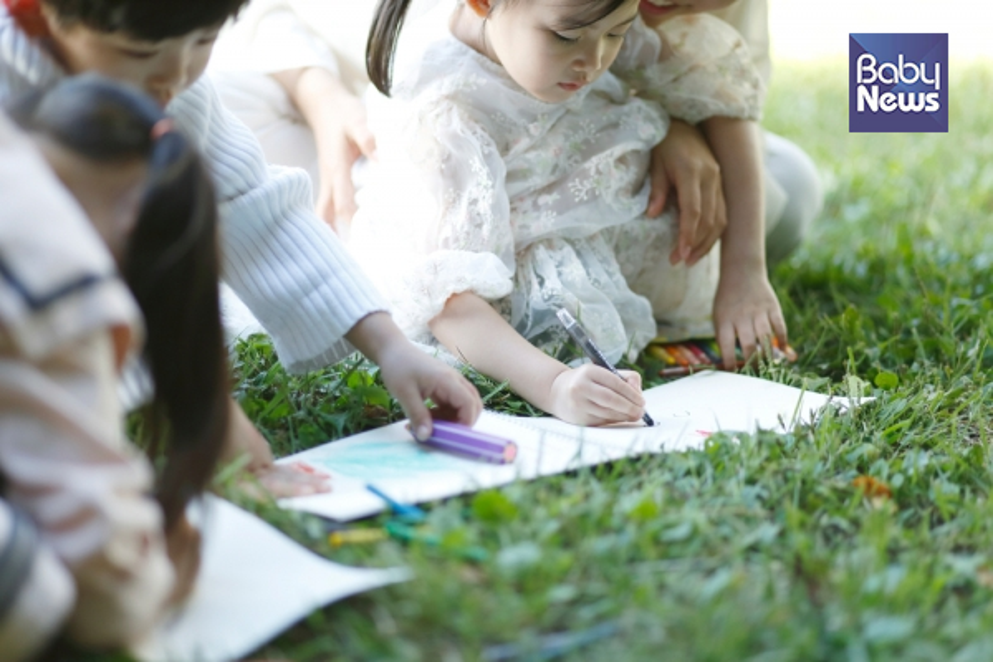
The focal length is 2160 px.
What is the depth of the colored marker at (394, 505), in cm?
150.0
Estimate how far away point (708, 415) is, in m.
1.753
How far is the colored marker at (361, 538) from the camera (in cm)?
146.7
